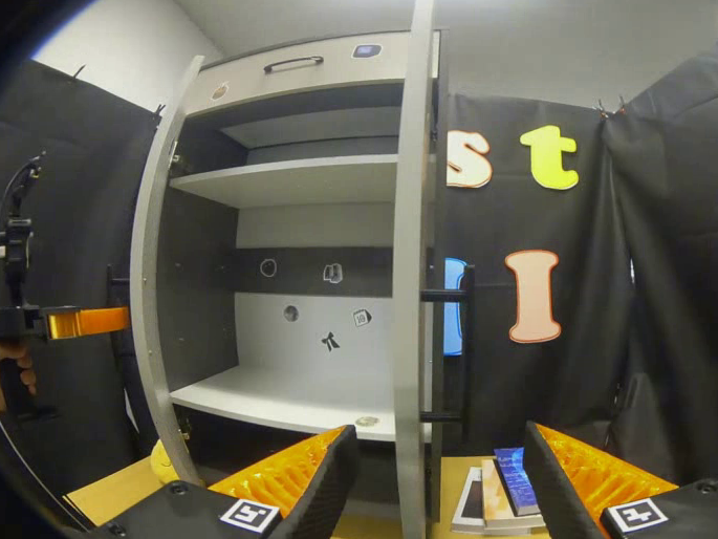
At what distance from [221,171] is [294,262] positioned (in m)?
0.34

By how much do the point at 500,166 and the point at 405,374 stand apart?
40.10 inches

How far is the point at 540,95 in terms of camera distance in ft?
3.23

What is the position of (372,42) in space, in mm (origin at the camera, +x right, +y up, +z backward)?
(-10, 452, -469)

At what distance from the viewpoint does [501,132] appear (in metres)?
1.00

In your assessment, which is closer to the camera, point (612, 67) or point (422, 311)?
point (422, 311)

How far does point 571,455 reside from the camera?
0.288ft

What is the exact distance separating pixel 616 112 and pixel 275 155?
1114 millimetres

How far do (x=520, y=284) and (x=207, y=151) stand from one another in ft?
3.09

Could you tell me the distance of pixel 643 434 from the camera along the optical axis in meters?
0.60

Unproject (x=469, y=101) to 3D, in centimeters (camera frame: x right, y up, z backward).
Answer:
(35.9, 71.1, -105.1)

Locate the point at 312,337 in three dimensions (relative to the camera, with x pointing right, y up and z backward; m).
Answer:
(-0.116, -0.180, -0.794)

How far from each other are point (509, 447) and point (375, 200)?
953 mm

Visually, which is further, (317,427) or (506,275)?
(506,275)

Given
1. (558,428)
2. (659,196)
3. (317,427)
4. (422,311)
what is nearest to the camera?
(422,311)

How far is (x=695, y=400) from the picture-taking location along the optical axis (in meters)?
0.44

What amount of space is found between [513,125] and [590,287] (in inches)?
27.25

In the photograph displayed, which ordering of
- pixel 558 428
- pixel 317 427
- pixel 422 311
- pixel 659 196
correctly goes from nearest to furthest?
pixel 422 311, pixel 317 427, pixel 659 196, pixel 558 428

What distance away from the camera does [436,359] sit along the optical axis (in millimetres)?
408

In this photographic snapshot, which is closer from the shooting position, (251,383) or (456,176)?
(251,383)

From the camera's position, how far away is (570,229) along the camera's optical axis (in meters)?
0.91

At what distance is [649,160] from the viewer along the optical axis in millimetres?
636

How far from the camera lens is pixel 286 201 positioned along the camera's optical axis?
71.6 cm
